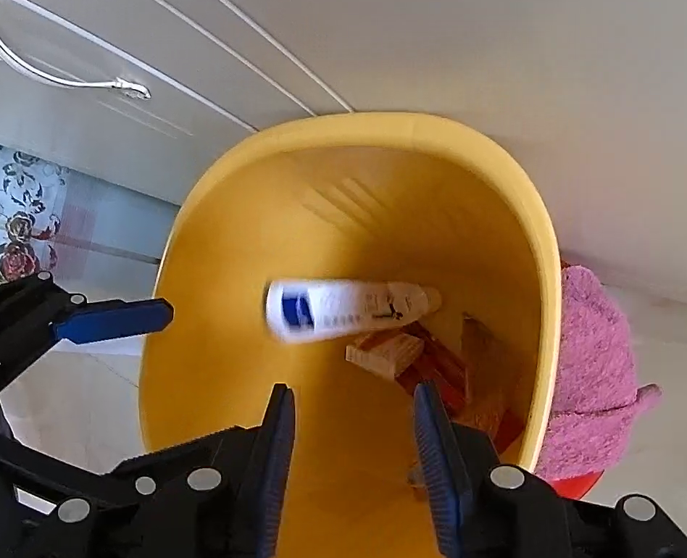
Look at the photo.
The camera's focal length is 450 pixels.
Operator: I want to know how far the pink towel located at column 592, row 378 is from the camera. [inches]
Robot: Its depth is about 12.1 inches.
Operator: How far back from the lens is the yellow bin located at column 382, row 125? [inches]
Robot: Close to 7.1 inches.
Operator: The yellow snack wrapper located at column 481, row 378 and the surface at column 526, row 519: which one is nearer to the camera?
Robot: The surface at column 526, row 519, by the look of it.
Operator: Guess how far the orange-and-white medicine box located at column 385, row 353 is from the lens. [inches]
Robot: The orange-and-white medicine box located at column 385, row 353 sits about 13.8 inches away.
